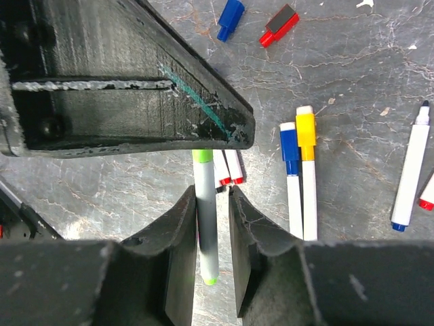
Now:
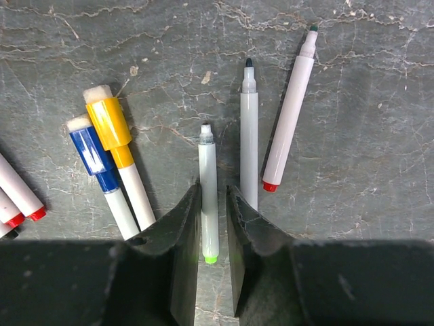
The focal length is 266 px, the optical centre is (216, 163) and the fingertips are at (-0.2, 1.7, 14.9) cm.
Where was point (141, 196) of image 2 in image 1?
[312, 185]
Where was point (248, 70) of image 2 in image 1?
[424, 109]
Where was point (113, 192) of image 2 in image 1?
[293, 176]
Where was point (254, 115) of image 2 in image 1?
[422, 143]
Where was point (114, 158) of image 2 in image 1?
[302, 153]
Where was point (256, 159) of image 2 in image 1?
[416, 181]
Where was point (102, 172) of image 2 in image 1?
[291, 160]
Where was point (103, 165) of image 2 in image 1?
[294, 155]
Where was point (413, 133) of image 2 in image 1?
out of view
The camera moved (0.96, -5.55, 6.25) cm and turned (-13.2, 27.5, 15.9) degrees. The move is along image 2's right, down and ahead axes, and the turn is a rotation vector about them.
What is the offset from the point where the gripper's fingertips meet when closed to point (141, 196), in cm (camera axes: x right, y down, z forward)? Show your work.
In image 1: (312, 185)
Lens distortion: small
With the camera's turn undone = (312, 185) rotated by (13.2, -27.5, -15.9) degrees = (175, 115)
Parallax in y = 115 − 196 = -81 px
Pixels from centre = 115 − 163 = -48 px
Depth = (focal length × move down − pixels from centre × move ahead) ÷ parallax = (266 × (-5.55) − (-48) × 6.25) ÷ (-81) = (-1476.3 − (-300)) ÷ (-81) = -1176.3 ÷ (-81) = 14.5 cm
Right of the camera = (x − centre x) × depth ÷ focal length = (141 − 216) × 14.5 ÷ 266 = -4.1 cm
Down from the camera = (y − centre y) × depth ÷ focal length = (196 − 163) × 14.5 ÷ 266 = 1.8 cm
Offset = (right, down, depth) − fingertips = (-4.1, 1.8, 14.5) − (-0.2, 1.7, 14.9) = (-3.9, 0.1, -0.4) cm
Between the fingers? maybe
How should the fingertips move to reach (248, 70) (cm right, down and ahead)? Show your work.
In image 1: (424, 109)
Lens distortion: small
With the camera's turn undone = (424, 109) rotated by (13.2, -27.5, -15.9) degrees = (249, 25)
Parallax in y = 25 − 70 = -45 px
Pixels from centre = 25 − 163 = -138 px
Depth = (focal length × move down − pixels from centre × move ahead) ÷ parallax = (266 × (-5.55) − (-138) × 6.25) ÷ (-45) = (-1476.3 − (-862.5)) ÷ (-45) = -613.8 ÷ (-45) = 13.6 cm
Right of the camera = (x − centre x) × depth ÷ focal length = (248 − 216) × 13.6 ÷ 266 = 1.6 cm
Down from the camera = (y − centre y) × depth ÷ focal length = (70 − 163) × 13.6 ÷ 266 = -4.8 cm
Offset = (right, down, depth) − fingertips = (1.6, -4.8, 13.6) − (-0.2, 1.7, 14.9) = (1.8, -6.5, -1.3) cm
Between the fingers? no
